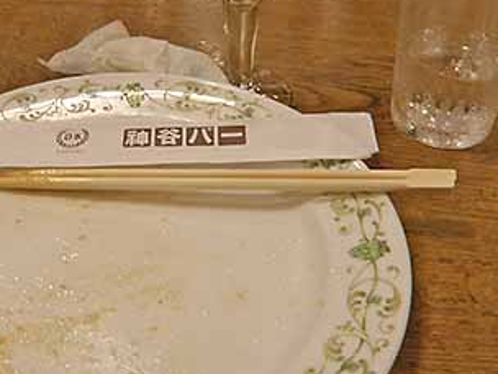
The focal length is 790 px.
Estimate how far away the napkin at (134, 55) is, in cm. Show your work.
Opposite edges: (41, 62), (223, 71)
Real size ≈ 10.7 cm
Size in the image = √((223 - 41)² + (71 - 62)²) = 182 px
Depth = focal length × real size / size in the image = 790 × 10.7 / 182 = 46.4 cm
